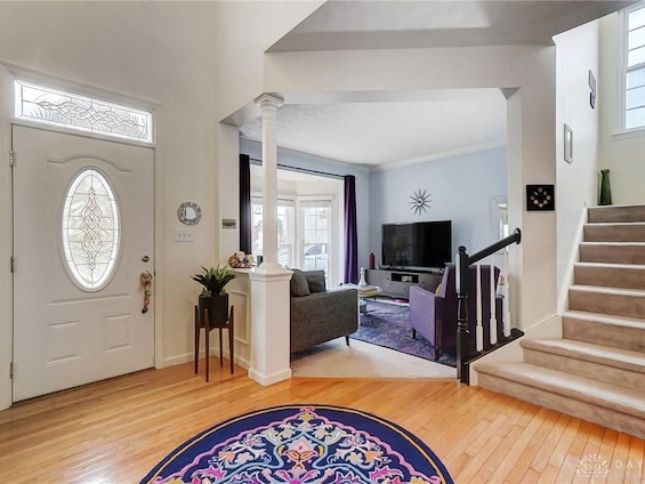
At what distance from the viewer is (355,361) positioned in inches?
124

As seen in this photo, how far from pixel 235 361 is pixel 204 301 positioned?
797mm

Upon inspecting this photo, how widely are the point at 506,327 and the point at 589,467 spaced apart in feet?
3.58

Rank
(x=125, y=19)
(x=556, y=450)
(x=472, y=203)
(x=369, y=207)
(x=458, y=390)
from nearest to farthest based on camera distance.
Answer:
(x=556, y=450)
(x=458, y=390)
(x=125, y=19)
(x=472, y=203)
(x=369, y=207)

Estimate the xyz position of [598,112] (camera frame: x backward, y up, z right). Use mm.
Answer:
(-4102, 1756, 3752)

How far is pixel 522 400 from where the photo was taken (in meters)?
2.28

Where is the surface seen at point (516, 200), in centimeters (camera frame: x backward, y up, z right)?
(-257, 35, 163)

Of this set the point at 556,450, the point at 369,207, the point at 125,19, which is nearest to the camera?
the point at 556,450

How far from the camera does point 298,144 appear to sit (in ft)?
17.6

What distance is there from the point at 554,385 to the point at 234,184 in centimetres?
334

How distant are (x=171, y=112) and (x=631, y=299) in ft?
14.3

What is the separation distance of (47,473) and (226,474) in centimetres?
93

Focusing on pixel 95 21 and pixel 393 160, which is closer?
pixel 95 21

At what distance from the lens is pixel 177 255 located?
10.5 ft

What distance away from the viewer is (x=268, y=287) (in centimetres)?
268

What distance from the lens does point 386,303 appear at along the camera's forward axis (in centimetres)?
600

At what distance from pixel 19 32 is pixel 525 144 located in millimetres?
3993

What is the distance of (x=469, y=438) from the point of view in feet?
6.06

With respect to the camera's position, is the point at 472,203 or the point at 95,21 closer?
the point at 95,21

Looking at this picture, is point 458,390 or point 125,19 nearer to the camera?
point 458,390

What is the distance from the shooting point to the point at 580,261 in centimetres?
307

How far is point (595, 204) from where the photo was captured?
12.9 ft

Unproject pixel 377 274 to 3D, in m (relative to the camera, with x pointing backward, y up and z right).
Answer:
(-6.55, -0.68, 1.16)
